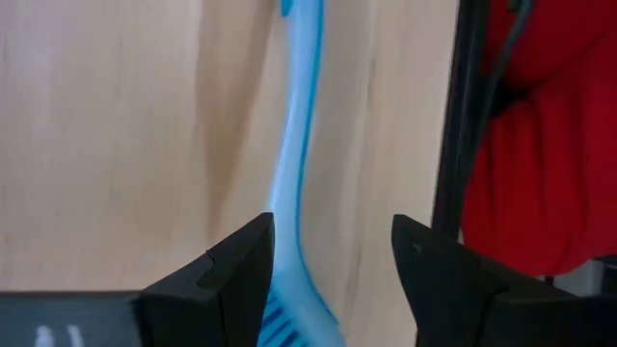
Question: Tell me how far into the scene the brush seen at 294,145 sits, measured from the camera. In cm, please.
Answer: The brush seen at 294,145 sits about 14.9 cm away.

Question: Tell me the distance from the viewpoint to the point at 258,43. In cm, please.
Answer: It's 13.8 cm away.

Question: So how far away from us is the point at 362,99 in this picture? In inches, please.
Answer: Looks like 6.3 in.

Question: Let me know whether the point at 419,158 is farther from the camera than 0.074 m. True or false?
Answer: True

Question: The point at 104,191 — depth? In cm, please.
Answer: It's 12.3 cm away.

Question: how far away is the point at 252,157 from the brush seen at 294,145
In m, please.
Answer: It comes to 0.021 m.

